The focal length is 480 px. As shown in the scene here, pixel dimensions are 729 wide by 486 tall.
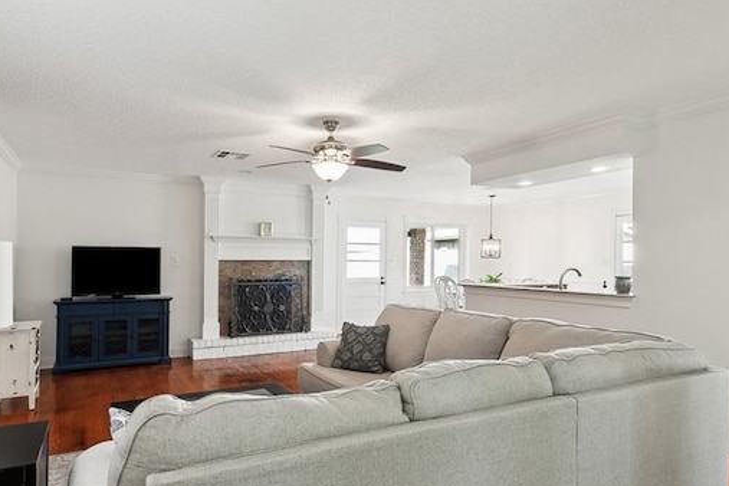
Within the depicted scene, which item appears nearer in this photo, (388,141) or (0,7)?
(0,7)

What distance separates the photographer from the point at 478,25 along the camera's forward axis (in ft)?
7.69

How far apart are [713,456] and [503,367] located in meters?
1.10

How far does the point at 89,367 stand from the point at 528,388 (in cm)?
521

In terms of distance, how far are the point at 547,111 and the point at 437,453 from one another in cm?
304

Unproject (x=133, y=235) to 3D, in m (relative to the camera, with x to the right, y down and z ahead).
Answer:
(-2.96, -0.10, 5.96)

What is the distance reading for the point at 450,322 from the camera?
3507 millimetres

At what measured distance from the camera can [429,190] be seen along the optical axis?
757 cm

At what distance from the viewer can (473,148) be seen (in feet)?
15.9

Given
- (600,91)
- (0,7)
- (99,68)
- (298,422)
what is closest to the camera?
(298,422)

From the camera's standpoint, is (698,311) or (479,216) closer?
(698,311)

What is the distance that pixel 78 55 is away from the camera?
2.53m

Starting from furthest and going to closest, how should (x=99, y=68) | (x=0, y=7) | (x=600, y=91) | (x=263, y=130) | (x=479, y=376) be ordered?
(x=263, y=130) > (x=600, y=91) > (x=99, y=68) > (x=0, y=7) > (x=479, y=376)

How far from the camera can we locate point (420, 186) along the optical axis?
23.3 feet

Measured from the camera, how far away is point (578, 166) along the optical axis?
430 cm

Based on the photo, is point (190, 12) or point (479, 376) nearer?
point (479, 376)

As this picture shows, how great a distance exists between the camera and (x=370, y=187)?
7209 mm

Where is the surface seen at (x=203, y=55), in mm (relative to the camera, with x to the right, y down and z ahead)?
(-876, -1015, 2589)

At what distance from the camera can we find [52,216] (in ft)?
18.0

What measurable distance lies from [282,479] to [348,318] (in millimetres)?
6879

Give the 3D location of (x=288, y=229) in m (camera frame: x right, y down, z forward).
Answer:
(-1.13, -0.20, 7.03)

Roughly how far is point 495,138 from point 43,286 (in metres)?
5.24

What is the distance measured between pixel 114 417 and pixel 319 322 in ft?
17.8
